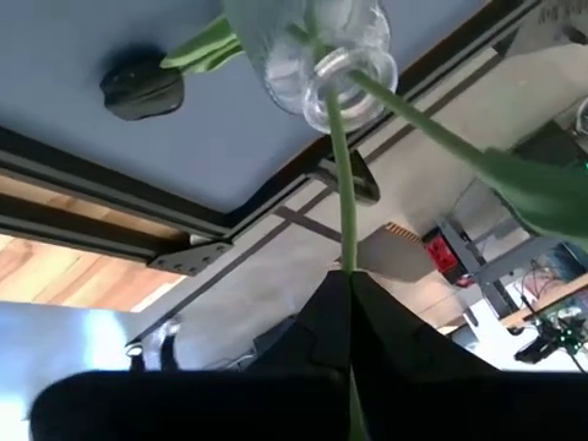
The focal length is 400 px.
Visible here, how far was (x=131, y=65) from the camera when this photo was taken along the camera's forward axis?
22.4 cm

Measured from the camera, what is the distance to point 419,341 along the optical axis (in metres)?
0.07

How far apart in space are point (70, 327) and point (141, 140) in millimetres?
2273

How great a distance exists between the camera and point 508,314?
2.32m

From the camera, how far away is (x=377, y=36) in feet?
0.44

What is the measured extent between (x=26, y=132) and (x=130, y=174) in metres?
0.07

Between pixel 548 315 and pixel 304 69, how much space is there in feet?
9.62

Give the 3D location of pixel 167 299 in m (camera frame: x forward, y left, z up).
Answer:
(2.299, 0.725, -0.454)

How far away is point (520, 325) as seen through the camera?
2.44m

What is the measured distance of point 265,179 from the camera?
369 mm

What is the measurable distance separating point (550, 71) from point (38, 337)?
9.581ft

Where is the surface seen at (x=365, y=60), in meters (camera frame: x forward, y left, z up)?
(0.131, -0.024, 0.054)

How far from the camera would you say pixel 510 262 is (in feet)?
7.77

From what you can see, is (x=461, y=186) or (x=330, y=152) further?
(x=461, y=186)

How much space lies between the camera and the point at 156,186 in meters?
0.33

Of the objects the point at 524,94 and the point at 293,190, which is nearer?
the point at 293,190

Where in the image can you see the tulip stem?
[339, 159]

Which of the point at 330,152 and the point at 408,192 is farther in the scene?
the point at 408,192
